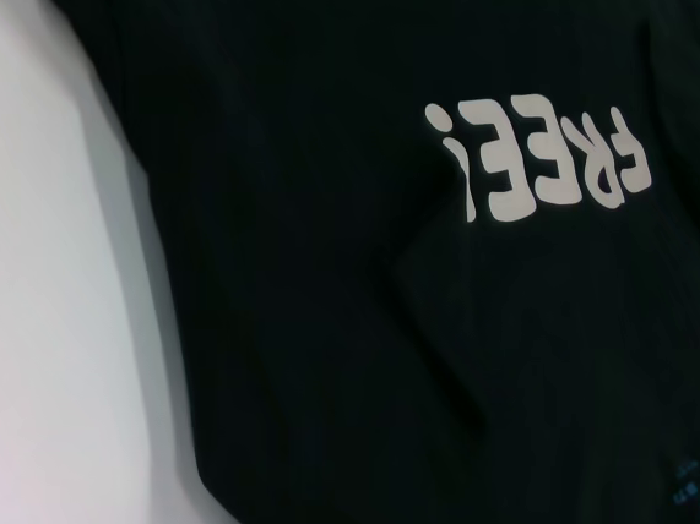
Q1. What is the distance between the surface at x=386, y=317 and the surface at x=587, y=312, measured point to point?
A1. Around 12.6 cm.

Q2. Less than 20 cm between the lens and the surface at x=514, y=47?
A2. No.

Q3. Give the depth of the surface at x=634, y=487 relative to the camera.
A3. Around 30.6 cm.

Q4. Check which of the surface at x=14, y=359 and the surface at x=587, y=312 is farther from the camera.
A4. The surface at x=587, y=312.

